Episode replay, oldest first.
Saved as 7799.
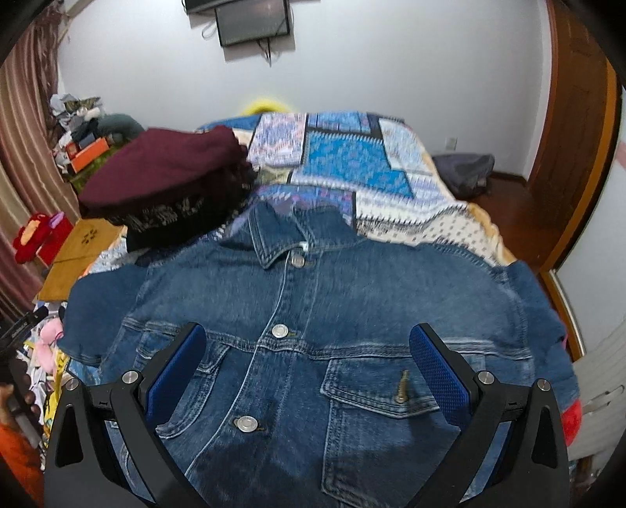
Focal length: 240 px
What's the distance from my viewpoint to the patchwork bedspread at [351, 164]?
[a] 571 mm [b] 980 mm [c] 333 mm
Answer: a
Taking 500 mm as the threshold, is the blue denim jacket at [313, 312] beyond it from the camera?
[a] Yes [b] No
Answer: b
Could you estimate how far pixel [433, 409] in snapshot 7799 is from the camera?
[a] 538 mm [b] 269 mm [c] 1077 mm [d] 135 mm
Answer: d
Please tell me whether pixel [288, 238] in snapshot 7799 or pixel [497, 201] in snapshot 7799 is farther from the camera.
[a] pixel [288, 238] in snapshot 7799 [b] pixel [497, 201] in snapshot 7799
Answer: b
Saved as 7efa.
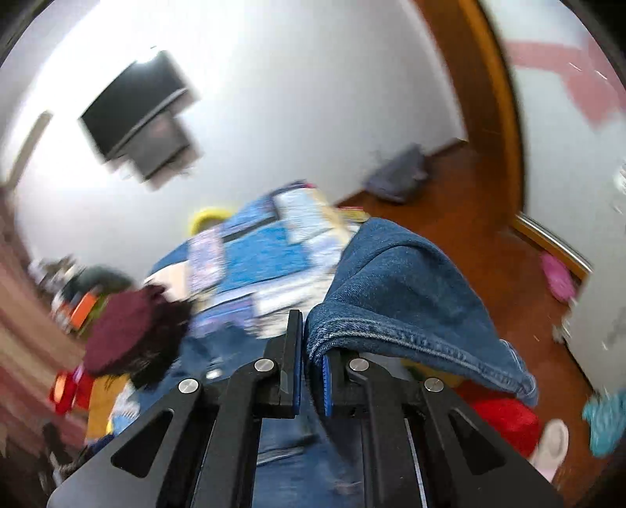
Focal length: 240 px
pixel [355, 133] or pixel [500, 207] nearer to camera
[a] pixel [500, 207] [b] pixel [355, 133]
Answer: a
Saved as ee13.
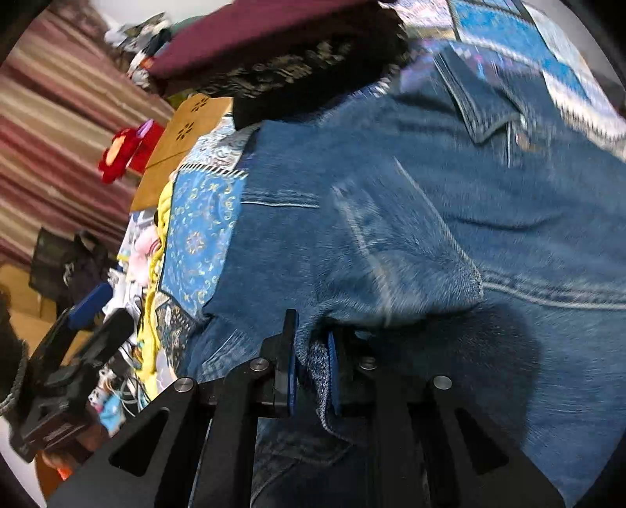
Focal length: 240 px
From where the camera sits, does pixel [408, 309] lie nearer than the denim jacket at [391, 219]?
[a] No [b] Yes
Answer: b
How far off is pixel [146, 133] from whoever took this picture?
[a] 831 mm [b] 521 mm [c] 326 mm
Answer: a
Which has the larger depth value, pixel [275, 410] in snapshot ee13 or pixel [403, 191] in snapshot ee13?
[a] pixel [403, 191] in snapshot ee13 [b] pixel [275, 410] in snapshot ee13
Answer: a
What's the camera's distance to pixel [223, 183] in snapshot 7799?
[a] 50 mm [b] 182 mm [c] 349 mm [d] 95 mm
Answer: c
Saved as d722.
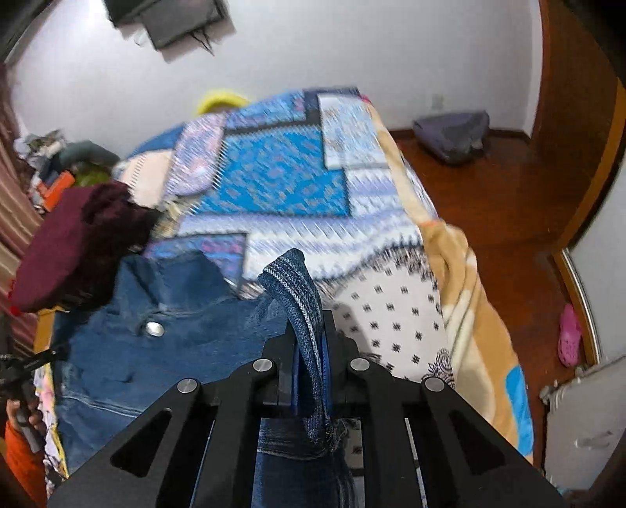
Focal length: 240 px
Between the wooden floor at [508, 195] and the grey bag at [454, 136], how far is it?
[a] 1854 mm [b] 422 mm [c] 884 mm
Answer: b
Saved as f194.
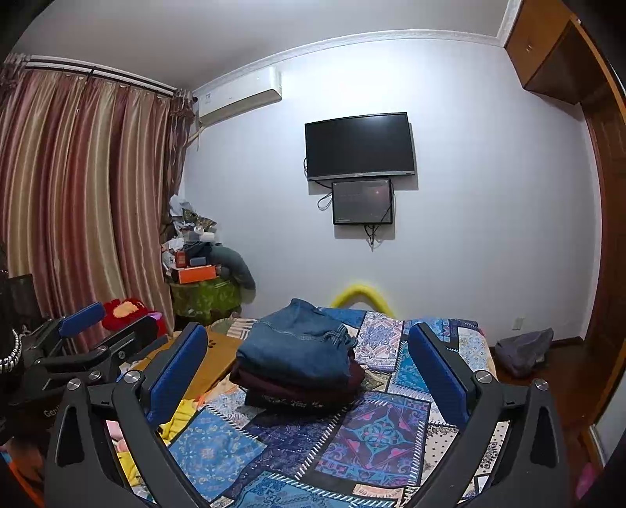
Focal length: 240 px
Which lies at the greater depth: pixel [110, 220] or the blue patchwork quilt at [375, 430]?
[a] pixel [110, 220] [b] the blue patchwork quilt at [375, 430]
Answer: a
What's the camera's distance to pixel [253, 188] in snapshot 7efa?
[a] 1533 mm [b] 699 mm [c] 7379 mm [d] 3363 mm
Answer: a
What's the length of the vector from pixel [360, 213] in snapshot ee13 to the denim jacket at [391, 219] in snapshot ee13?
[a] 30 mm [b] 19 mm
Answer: b
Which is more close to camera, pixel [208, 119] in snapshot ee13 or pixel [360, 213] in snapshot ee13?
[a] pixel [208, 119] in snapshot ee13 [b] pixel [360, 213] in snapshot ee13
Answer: b
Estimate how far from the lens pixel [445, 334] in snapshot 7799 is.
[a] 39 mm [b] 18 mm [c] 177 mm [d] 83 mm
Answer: c
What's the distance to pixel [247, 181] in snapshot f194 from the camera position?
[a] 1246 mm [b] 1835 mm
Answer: b
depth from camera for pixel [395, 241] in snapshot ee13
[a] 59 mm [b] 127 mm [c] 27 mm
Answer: b
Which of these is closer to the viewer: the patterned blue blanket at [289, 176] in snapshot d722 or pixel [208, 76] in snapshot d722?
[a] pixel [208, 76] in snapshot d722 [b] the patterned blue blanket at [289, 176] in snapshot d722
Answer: b
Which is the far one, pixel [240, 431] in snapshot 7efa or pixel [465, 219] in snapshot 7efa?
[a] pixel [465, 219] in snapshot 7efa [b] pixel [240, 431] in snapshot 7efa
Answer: a
